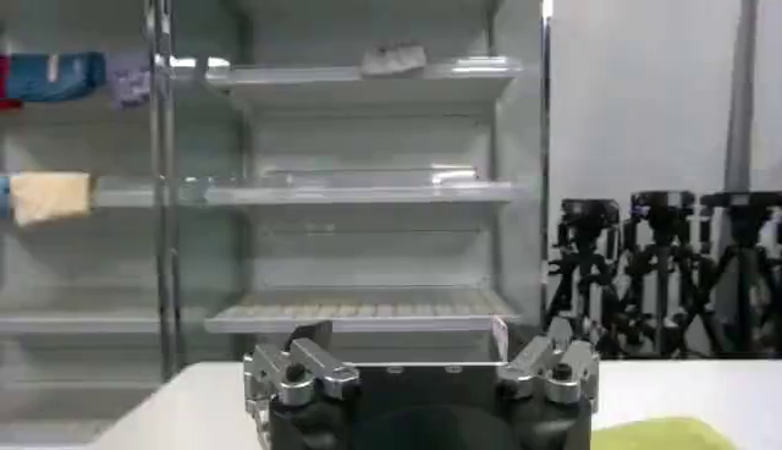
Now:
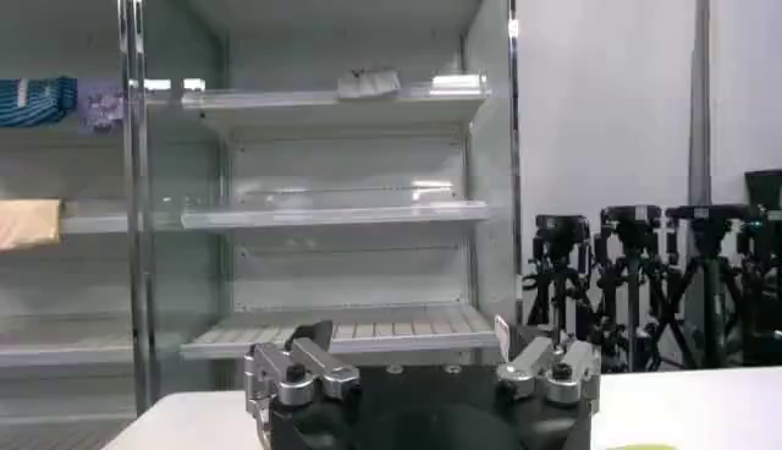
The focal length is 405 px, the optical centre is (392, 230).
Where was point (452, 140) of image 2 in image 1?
[478, 119]
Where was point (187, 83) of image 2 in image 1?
[212, 61]
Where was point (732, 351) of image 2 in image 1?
[765, 345]
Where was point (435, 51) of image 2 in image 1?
[462, 27]
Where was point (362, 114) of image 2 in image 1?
[386, 91]
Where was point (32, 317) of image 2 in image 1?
[65, 287]
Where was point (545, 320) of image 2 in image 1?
[568, 307]
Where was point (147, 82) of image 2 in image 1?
[173, 58]
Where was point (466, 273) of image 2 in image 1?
[488, 256]
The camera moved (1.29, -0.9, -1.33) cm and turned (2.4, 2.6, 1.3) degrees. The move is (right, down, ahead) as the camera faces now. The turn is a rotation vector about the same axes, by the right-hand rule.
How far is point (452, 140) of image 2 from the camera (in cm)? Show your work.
Match in image 1: (478, 119)
Lens distortion: small
With the camera's turn undone = (478, 119) rotated by (-2.4, -2.6, -1.3) degrees = (456, 136)
Shift in x = 456 - 452 = 4 px, too small to triangulate
Depth by eye ≈ 155.5 cm
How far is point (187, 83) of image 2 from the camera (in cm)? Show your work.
Match in image 1: (212, 61)
Lens distortion: small
With the camera's turn undone = (212, 61) rotated by (-2.4, -2.6, -1.3) degrees = (189, 82)
Shift in x = 189 - 187 = 2 px, too small to triangulate
Depth by eye ≈ 124.1 cm
